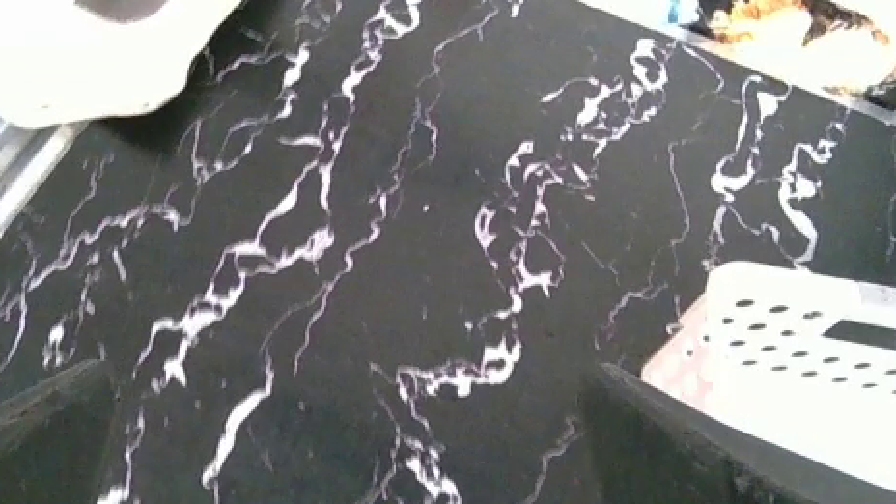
I need the distance between the fingertips and the white slotted storage basket @ (891, 418). Answer in centimetres.
Around 34.2 cm.
